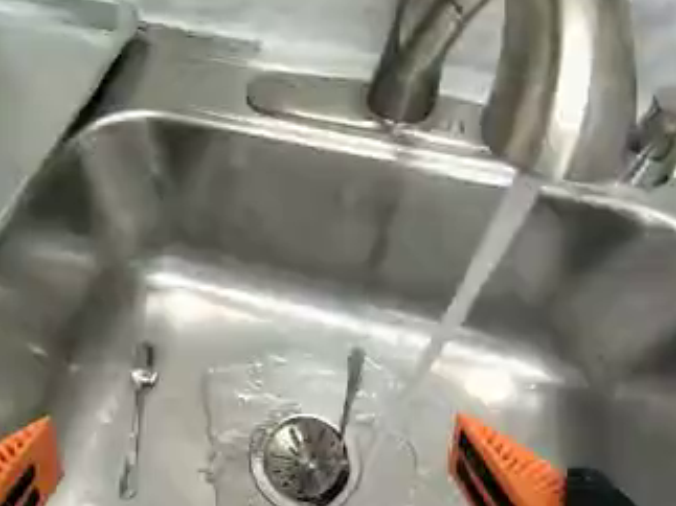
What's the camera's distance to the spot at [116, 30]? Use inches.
18.8
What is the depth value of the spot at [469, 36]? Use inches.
19.0
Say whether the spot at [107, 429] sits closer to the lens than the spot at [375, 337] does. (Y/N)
Y
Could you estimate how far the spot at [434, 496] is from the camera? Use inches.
19.3
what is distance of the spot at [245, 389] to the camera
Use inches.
20.6
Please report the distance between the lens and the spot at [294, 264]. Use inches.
21.5
